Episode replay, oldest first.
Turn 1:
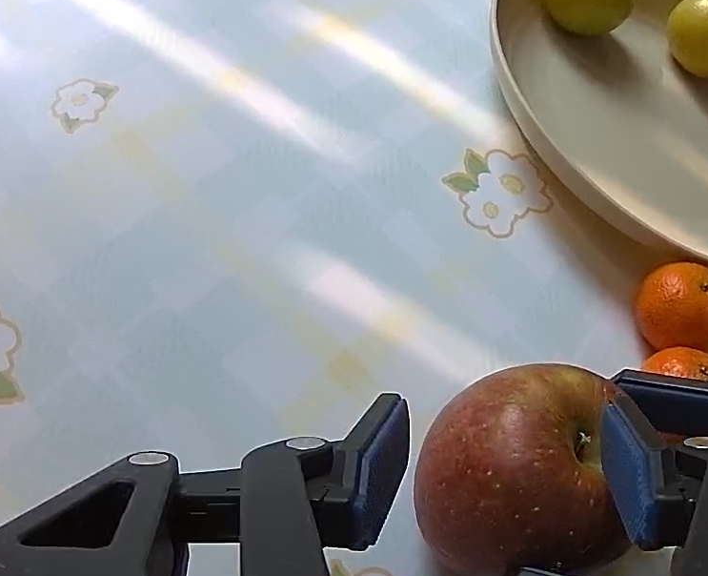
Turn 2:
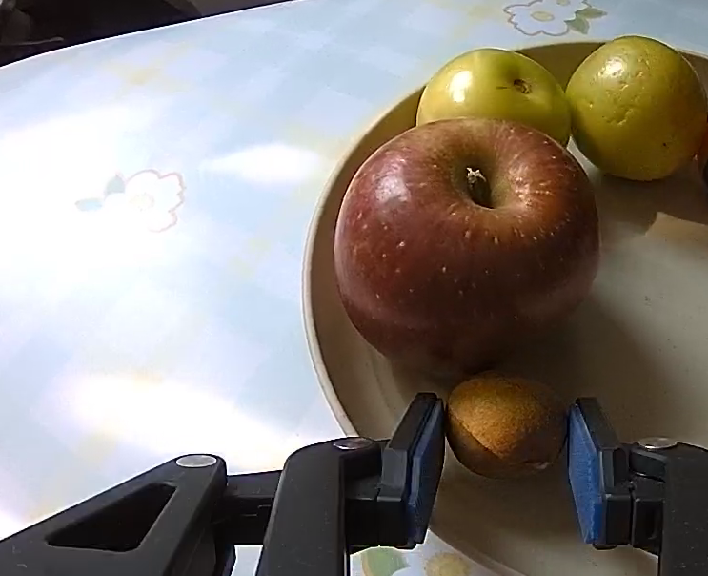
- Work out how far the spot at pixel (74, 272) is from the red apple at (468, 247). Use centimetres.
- The red apple at (468, 247) lies at a distance from the spot at pixel (74, 272) of about 14.9 centimetres.
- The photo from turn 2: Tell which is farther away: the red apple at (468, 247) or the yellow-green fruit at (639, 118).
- Looking at the red apple at (468, 247) and the yellow-green fruit at (639, 118), the one further back is the yellow-green fruit.
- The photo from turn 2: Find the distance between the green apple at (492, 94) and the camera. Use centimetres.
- The green apple at (492, 94) sits 19.7 centimetres from the camera.
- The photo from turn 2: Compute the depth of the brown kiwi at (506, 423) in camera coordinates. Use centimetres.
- The brown kiwi at (506, 423) has a depth from the camera of 14.8 centimetres.
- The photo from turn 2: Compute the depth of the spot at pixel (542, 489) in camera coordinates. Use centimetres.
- From where the picture was taken, the spot at pixel (542, 489) is about 16.8 centimetres away.
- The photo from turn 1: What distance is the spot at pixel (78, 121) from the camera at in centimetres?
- The spot at pixel (78, 121) sits 23.7 centimetres from the camera.
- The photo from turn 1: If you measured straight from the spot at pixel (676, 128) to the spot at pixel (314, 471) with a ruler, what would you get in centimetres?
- Between the spot at pixel (676, 128) and the spot at pixel (314, 471), the distance is 28.7 centimetres.
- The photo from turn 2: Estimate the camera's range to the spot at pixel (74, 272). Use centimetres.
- The camera sees the spot at pixel (74, 272) at a depth of 23.5 centimetres.
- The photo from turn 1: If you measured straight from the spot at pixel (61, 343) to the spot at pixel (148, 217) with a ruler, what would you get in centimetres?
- A string stretched from the spot at pixel (61, 343) to the spot at pixel (148, 217) would measure 5.2 centimetres.
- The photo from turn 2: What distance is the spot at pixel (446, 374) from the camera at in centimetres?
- The spot at pixel (446, 374) lies at roughly 17.1 centimetres from the camera.
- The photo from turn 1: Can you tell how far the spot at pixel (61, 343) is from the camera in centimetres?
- The depth of the spot at pixel (61, 343) is 20.1 centimetres.
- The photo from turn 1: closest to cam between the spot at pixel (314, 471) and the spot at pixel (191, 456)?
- Depth-wise, of the spot at pixel (314, 471) and the spot at pixel (191, 456), the nearer is the spot at pixel (314, 471).
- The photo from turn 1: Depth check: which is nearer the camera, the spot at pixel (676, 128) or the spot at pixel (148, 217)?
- When the spot at pixel (676, 128) and the spot at pixel (148, 217) are compared by distance to the camera, the closer is the spot at pixel (148, 217).
